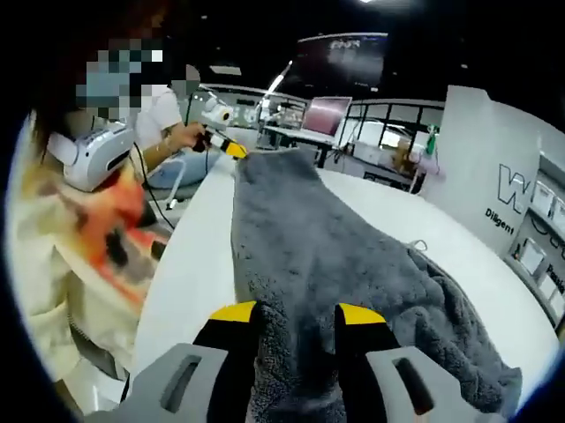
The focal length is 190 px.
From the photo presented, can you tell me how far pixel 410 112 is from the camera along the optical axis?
3074mm

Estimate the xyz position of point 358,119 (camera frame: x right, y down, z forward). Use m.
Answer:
(1.996, -3.078, 4.846)

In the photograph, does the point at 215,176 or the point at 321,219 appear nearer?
the point at 321,219

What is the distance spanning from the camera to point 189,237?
20.4 cm

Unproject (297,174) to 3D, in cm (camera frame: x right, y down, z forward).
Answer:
(0.9, -10.5, 42.1)

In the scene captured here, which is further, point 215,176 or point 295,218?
point 215,176

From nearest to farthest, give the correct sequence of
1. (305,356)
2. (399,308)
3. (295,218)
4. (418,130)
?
(305,356) → (399,308) → (295,218) → (418,130)

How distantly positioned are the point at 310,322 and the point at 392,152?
118.58 inches

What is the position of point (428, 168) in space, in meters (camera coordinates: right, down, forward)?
(1.733, -0.663, 1.872)

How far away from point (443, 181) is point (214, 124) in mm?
2892

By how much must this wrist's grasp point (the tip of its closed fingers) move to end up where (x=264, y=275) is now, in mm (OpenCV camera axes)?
(-37, -6, 35)

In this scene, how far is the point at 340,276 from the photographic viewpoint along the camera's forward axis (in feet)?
0.600

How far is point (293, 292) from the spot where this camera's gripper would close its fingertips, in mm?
25

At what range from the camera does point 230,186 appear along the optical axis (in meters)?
0.384

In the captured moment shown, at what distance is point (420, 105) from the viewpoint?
9.044ft

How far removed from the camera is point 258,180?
1.304 ft

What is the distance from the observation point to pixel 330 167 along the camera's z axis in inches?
115.03

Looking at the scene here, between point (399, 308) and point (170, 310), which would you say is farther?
point (399, 308)

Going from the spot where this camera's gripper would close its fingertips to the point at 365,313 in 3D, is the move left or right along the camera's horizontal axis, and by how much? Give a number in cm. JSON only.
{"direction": "right", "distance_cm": 3.0}

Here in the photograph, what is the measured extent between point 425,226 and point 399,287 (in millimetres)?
432

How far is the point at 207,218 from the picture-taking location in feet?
0.832

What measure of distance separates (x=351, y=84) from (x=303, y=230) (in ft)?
2.654

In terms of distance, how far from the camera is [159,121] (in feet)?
2.042

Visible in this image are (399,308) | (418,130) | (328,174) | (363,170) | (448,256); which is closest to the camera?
(399,308)

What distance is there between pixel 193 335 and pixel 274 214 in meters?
0.209

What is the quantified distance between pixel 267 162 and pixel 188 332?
390 mm

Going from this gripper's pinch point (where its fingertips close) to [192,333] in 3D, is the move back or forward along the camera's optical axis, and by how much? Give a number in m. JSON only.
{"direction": "back", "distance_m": 0.021}
